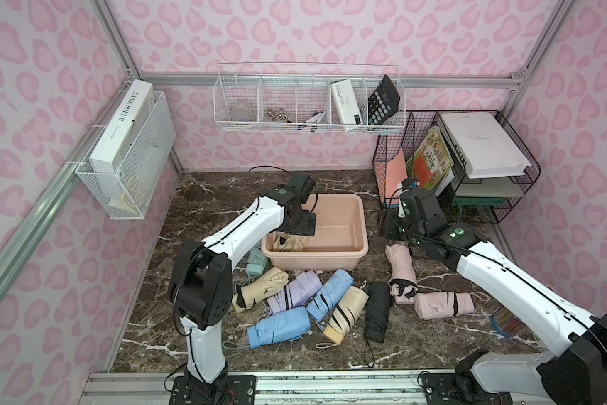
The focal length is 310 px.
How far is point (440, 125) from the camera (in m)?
1.03
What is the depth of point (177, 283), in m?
0.51
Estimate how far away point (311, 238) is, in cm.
102.4
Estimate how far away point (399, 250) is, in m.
0.94
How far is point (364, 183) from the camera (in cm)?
118.5
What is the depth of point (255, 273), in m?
0.94
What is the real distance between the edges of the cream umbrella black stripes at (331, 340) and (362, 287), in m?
0.16
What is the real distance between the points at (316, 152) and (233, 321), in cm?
67.0
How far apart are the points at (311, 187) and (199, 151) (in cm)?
64.7
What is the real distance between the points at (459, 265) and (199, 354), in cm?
50.1
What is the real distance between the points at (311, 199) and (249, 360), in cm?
44.5
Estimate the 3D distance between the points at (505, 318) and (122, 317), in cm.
106.1
